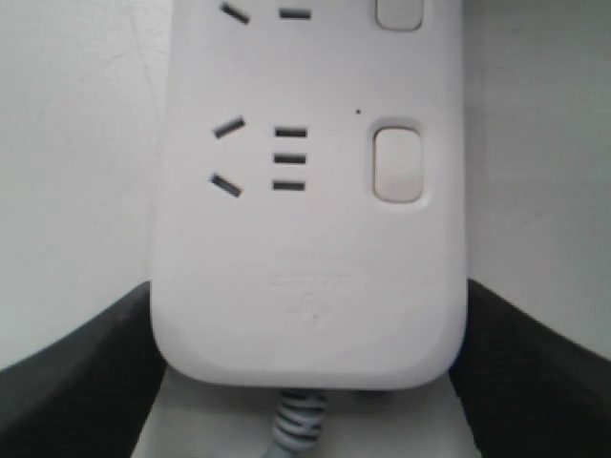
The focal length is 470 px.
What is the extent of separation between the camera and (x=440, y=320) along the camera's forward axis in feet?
0.335

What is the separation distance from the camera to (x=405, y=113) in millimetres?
108

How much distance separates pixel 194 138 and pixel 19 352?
0.251 ft

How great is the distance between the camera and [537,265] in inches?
5.31

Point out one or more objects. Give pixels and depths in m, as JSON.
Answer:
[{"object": "strip", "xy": [310, 239], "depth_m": 0.101}]

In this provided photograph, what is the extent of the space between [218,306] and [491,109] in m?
0.099

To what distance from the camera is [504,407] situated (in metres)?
0.078

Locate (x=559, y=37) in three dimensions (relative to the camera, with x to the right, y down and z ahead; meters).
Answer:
(0.078, -0.052, 0.145)

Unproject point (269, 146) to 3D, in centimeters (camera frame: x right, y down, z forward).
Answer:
(-0.8, -1.4, 10.5)

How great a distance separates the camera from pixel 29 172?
0.432ft

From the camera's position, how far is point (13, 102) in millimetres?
134

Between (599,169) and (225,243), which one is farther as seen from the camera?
(599,169)

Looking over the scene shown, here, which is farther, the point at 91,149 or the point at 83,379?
the point at 91,149

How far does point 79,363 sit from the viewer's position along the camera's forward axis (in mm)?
79

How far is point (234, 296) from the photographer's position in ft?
0.324

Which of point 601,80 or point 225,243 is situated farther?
point 601,80

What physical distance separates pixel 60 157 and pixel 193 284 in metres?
0.064

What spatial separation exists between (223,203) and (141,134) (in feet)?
0.158
